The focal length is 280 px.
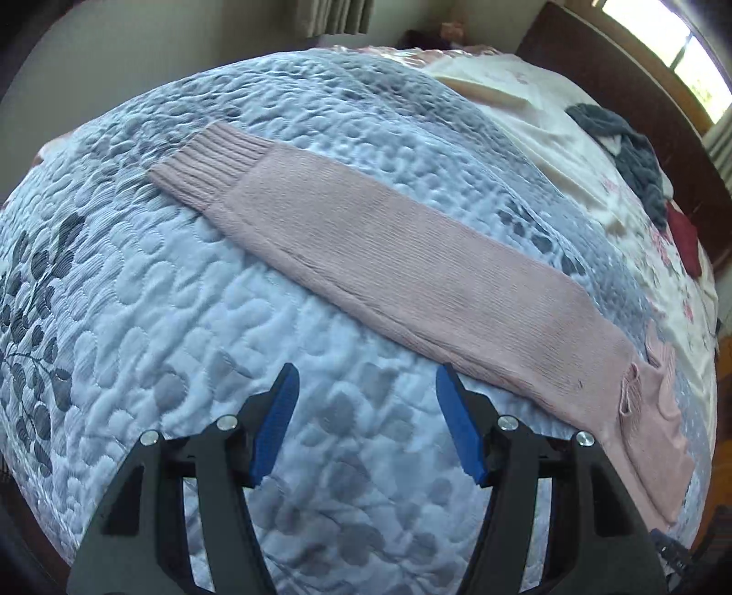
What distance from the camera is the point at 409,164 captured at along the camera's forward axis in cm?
24.3

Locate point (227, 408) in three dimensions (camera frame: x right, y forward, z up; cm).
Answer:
(-7.0, 12.0, -5.4)

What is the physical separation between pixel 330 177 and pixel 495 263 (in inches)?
6.14

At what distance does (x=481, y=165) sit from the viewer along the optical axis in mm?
279

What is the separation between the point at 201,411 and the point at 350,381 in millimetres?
81

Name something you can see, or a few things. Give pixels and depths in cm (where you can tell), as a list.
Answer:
- grey fluffy garment (627, 151)
- pink knitted sweater (389, 266): 19.3 cm
- white floral sheet (549, 147): 43.9 cm

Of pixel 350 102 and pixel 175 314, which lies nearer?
pixel 175 314

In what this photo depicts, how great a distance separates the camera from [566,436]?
0.175 metres

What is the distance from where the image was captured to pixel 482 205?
0.254 meters

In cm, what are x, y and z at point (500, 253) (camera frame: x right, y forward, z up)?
(11.9, 23.0, 4.3)

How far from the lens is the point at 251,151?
0.654 ft

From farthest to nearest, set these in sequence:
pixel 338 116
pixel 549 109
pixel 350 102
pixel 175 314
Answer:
pixel 549 109 > pixel 350 102 > pixel 338 116 > pixel 175 314

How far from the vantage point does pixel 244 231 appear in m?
0.170

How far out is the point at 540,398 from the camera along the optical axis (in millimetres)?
177

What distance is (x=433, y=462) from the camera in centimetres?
13.4

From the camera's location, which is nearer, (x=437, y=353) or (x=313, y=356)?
(x=313, y=356)

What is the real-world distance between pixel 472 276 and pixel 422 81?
32.1cm

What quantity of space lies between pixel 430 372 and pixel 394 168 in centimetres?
18.1
